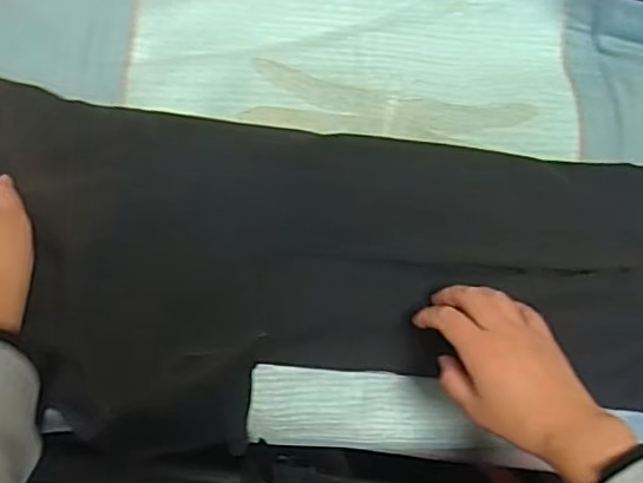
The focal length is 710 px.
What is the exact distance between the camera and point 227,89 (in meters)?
0.643

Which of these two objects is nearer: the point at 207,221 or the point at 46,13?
the point at 207,221

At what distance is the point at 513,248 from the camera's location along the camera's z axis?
2.097 ft

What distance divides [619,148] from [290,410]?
393 millimetres

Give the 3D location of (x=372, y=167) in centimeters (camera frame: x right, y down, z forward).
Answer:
(4.5, -6.5, 62.5)

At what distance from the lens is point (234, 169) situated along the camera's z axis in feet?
1.953

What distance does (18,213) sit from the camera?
1.836ft

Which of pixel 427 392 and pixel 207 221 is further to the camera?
pixel 427 392

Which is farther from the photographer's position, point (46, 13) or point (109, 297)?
point (46, 13)

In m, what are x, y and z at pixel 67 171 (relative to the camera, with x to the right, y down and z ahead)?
(-0.211, -0.058, 0.604)

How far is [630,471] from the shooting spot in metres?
0.426

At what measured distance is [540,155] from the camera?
25.42 inches

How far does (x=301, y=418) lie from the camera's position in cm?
67.7

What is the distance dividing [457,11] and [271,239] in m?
0.298

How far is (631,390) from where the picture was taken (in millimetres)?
618

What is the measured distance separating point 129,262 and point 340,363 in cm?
20.4

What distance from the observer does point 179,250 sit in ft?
1.942

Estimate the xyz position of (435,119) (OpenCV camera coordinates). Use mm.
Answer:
(107, -112, 656)

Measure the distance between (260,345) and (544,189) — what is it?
292 mm

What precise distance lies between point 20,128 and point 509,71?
0.442 m

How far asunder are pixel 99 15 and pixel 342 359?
0.383m
